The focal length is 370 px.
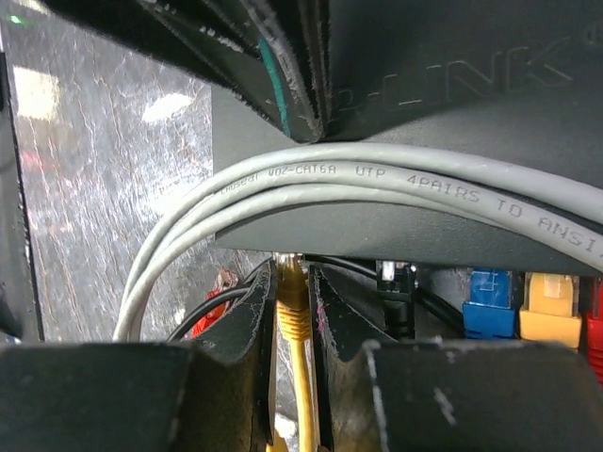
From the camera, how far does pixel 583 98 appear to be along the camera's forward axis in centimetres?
8.1

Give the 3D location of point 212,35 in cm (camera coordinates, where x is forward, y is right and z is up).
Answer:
(8.0, -1.9, 4.2)

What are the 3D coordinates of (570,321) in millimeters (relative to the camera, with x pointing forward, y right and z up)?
(91, 68, -24)

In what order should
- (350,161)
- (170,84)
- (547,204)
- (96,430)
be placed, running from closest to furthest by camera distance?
(96,430) → (547,204) → (350,161) → (170,84)

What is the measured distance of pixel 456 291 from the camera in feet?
0.404

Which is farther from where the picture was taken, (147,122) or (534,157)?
(147,122)

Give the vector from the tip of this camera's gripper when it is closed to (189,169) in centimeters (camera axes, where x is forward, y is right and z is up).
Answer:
(4.7, -5.7, 5.1)

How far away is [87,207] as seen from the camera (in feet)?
0.858

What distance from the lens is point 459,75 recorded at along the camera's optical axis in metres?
0.095

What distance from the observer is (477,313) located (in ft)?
0.338

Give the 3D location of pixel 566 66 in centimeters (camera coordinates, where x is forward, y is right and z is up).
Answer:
(8.3, 6.0, 3.6)

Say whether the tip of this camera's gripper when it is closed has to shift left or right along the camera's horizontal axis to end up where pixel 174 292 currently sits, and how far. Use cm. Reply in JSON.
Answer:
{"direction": "left", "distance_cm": 6.9}

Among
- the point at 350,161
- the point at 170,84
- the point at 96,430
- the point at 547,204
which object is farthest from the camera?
the point at 170,84

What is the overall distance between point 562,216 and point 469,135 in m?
0.029

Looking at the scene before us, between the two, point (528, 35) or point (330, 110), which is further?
point (330, 110)

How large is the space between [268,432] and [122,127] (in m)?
0.209

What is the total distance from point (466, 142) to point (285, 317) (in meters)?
0.089

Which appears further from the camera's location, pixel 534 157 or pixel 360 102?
pixel 360 102

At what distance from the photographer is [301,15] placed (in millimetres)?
73

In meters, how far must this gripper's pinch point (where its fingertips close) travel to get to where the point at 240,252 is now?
0.040

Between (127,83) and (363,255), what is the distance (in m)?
0.193

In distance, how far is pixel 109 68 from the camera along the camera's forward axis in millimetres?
234

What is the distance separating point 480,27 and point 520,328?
0.079 m

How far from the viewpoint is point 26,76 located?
0.308m

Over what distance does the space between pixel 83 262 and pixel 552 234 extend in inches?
11.35

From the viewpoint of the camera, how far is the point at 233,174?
0.438 ft

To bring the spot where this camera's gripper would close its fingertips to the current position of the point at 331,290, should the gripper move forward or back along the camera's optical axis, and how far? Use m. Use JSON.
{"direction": "back", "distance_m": 0.034}
